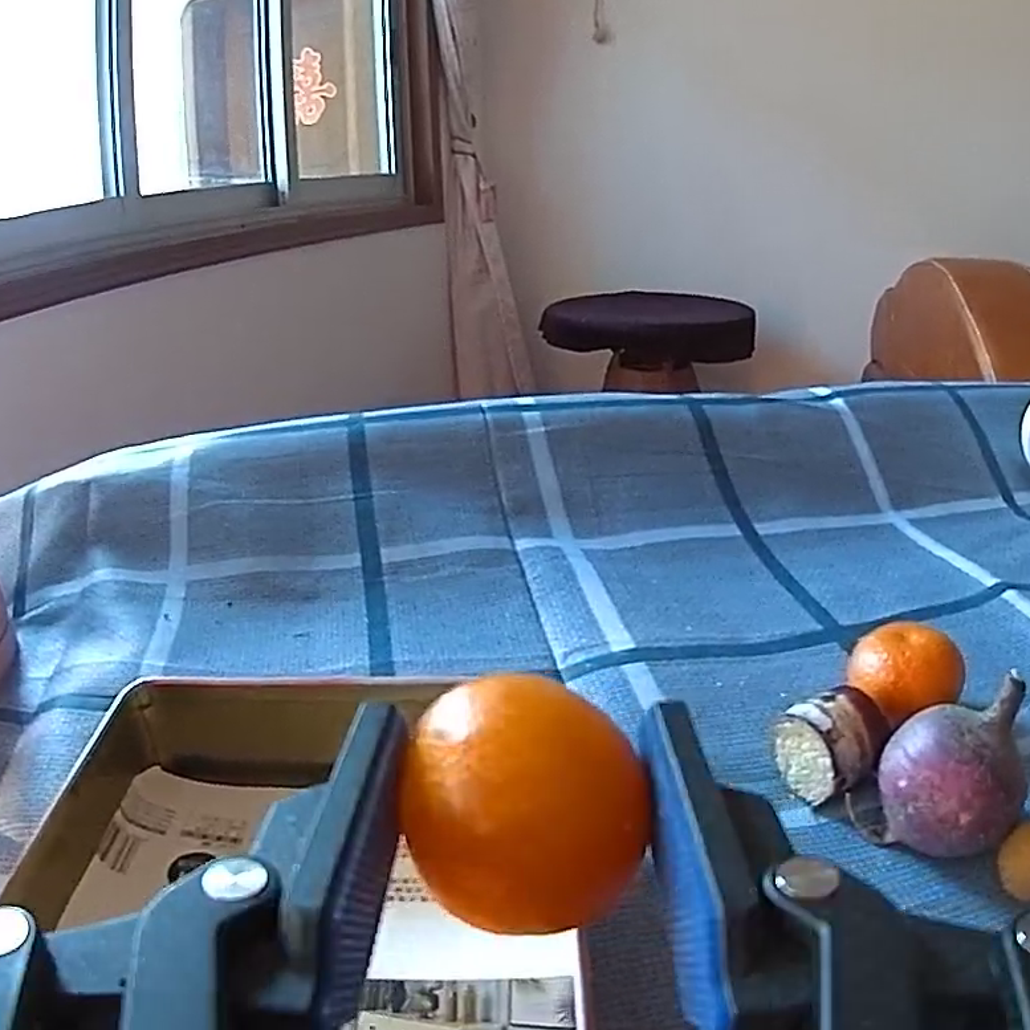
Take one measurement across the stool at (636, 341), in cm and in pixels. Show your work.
Physical size ≈ 57.7 cm
Edges: (541, 339), (754, 345)
Size in pixels = √((754 - 541)² + (345 - 339)²) = 213 px
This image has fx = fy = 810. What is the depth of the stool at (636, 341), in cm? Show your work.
Distance from the camera = focal length × physical size / size in pixels = 810 × 57.7 / 213 = 219.4 cm
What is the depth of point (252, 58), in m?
1.610
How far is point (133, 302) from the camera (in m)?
1.286
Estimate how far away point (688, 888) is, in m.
0.083
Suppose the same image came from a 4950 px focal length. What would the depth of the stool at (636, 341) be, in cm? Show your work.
Distance from the camera = focal length × physical size / size in pixels = 4950 × 57.7 / 213 = 1340.9 cm
